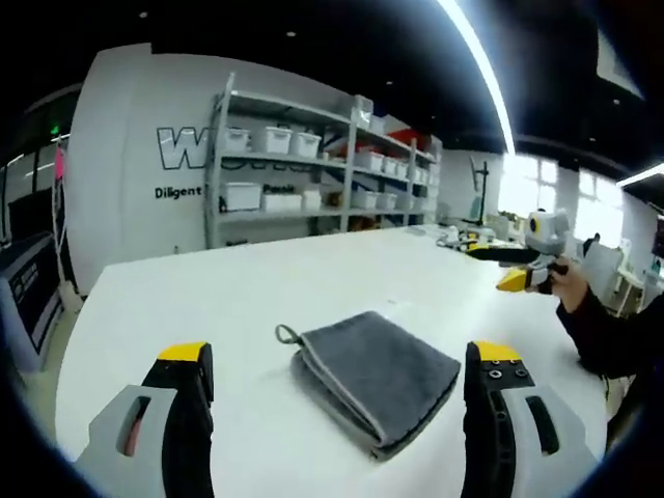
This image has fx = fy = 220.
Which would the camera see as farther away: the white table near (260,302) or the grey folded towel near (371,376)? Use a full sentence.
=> Between the grey folded towel near (371,376) and the white table near (260,302), the one that lies farther from the camera is the white table.
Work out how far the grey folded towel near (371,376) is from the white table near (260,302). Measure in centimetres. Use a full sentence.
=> The estimated distance from the white table near (260,302) to the grey folded towel near (371,376) is 30 cm.
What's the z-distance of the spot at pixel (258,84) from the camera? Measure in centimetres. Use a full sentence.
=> Measured from the camera, the spot at pixel (258,84) is 198 cm away.
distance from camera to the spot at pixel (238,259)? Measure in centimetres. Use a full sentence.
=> Seen from the camera, the spot at pixel (238,259) lies at a depth of 66 cm.
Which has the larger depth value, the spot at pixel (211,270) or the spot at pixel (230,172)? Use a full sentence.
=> Of the spot at pixel (211,270) and the spot at pixel (230,172), the one farther from the camera is the spot at pixel (230,172).
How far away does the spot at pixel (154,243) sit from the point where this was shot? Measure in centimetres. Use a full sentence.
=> The z-distance from the camera to the spot at pixel (154,243) is 170 cm.
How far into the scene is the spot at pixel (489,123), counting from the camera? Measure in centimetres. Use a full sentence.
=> The camera is separated from the spot at pixel (489,123) by 315 cm.
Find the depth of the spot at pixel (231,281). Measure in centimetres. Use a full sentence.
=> Looking through the camera, the spot at pixel (231,281) is about 51 cm away.
